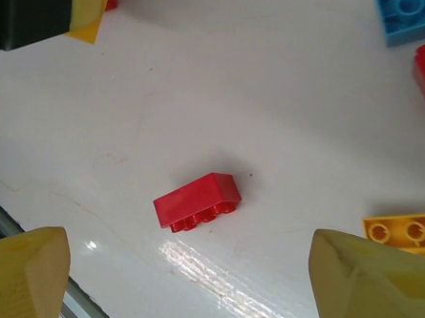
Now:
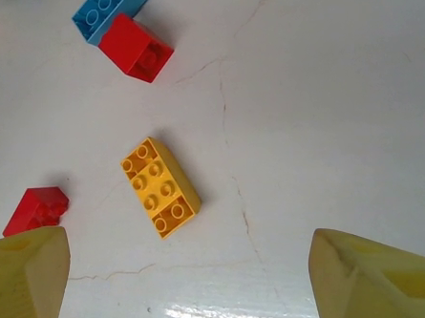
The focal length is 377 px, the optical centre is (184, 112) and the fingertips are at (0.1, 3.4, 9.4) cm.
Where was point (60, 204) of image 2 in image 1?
[233, 202]
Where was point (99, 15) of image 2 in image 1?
out of view
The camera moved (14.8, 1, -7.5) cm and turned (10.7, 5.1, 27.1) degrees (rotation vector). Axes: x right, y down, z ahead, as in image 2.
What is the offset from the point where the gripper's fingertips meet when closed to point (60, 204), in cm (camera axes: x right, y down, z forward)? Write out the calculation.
Same point in image 1: (233, 202)
Lens distortion: small
Corrected for the turn = (233, 202) rotated by (-10.7, -5.1, -27.1) degrees = (256, 250)
Parallax in x = 256 - 60 = 196 px
Pixels from centre = 256 - 184 = 72 px
Depth = (focal length * move right - pixels from centre * move ahead) / parallax = (377 * 14.8 - 72 * (-7.5)) / 196 = (5579.6 - (-540)) / 196 = 6119.6 / 196 = 31.2 cm
Right of the camera = (x - centre x) * depth / focal length = (60 - 184) * 31.2 / 377 = -10.3 cm
Down from the camera = (y - centre y) * depth / focal length = (204 - 112) * 31.2 / 377 = 7.6 cm
From the fingertips = (right, down, depth) - fingertips = (-10.3, 7.6, 31.2) - (0.1, 3.4, 9.4) = (-10.4, 4.2, 21.8) cm
Between the fingers? no
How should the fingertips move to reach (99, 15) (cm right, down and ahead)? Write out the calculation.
Same point in image 1: out of view, so can't triangulate
Depth ~ 29.9 cm
Right of the camera = (x - centre x) * depth / focal length = (99 - 184) * 29.9 / 377 = -6.7 cm
Down from the camera = (y - centre y) * depth / focal length = (15 - 112) * 29.9 / 377 = -7.7 cm
From the fingertips = (right, down, depth) - fingertips = (-6.7, -7.7, 29.9) - (0.1, 3.4, 9.4) = (-6.8, -11.1, 20.5) cm
Between the fingers? no
